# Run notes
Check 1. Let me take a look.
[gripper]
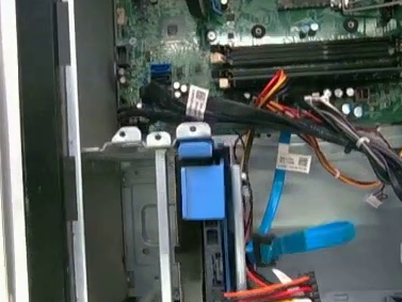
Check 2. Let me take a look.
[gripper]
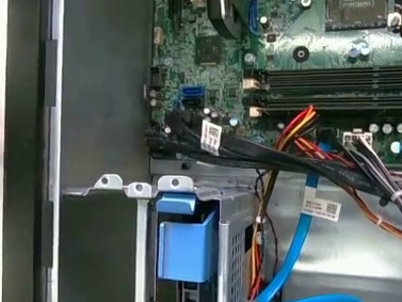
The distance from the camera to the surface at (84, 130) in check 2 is 9 in.
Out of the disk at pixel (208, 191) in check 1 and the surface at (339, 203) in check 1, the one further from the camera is the surface at (339, 203) in check 1.
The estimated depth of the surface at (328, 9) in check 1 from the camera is 14 in.
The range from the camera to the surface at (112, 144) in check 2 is 11 in.
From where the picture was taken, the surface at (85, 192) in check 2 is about 8 in away.
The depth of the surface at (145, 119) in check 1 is 13 in.
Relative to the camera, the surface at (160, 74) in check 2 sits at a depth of 13 in.
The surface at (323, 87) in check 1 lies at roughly 13 in from the camera.
